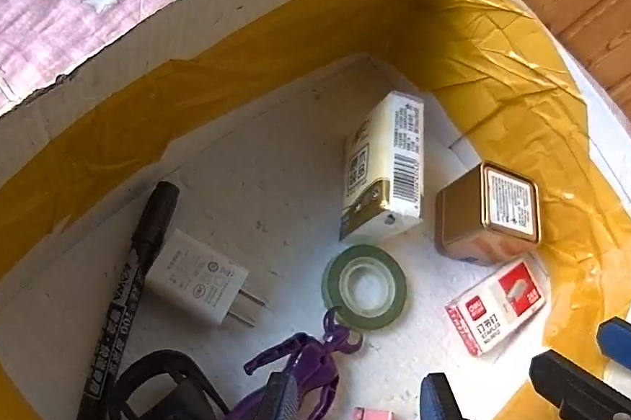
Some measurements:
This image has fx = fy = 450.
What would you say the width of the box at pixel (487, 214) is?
The physical width of the box at pixel (487, 214) comes out to 6.5 cm.
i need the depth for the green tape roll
The green tape roll is at a depth of 24.7 cm.
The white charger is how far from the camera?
The white charger lies at roughly 19.7 cm from the camera.
